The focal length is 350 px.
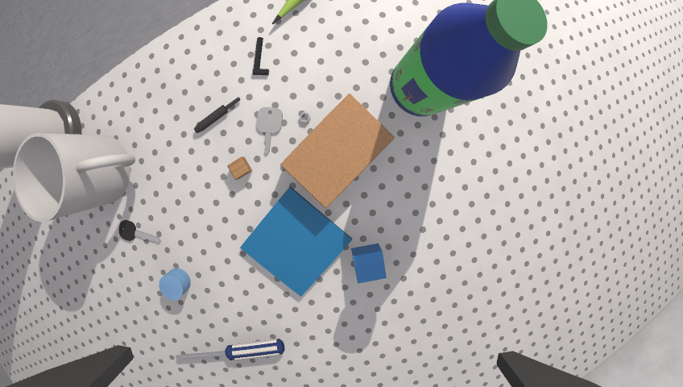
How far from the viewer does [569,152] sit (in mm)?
351

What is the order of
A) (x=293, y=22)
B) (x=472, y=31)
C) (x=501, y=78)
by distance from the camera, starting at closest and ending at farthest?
(x=472, y=31)
(x=501, y=78)
(x=293, y=22)

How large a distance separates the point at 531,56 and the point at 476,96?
0.693 ft

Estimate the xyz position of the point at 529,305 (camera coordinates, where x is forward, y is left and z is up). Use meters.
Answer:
(0.372, -0.235, -0.139)

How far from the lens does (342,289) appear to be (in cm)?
36.0

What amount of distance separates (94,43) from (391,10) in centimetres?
145.5

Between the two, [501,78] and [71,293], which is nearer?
[501,78]

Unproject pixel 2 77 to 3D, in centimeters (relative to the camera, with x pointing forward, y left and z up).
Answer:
(111.1, 177.8, 60.7)

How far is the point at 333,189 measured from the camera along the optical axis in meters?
0.310

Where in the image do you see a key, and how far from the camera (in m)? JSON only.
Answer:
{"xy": [269, 123], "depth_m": 0.333}

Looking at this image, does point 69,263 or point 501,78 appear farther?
point 69,263

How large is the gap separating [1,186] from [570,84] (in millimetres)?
786

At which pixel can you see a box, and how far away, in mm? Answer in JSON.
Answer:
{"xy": [337, 151], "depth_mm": 305}

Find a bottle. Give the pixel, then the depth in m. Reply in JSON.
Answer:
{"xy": [465, 55], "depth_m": 0.175}

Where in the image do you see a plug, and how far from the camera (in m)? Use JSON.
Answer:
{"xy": [214, 116], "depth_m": 0.324}

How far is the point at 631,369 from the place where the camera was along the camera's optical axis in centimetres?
35.1

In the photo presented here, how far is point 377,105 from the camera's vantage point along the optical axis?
33.8cm

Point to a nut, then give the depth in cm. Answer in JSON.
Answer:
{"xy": [302, 114], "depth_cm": 33.1}

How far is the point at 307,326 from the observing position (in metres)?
0.364

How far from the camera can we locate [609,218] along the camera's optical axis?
1.192 ft

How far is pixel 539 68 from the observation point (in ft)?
1.107

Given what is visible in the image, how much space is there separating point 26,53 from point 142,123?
1674 mm

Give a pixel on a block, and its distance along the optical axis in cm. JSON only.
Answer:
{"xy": [369, 263], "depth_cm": 32.7}
